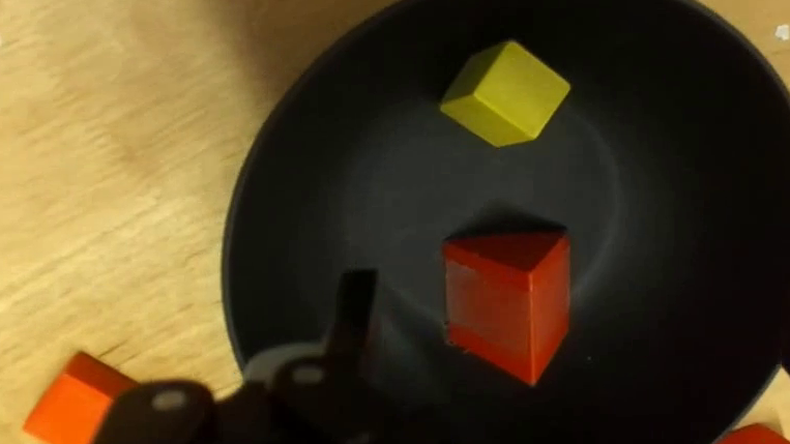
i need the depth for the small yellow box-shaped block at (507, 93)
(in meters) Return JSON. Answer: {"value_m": 0.229}
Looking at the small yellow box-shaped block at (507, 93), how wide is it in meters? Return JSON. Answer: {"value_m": 0.031}
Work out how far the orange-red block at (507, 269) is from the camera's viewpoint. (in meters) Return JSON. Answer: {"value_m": 0.248}
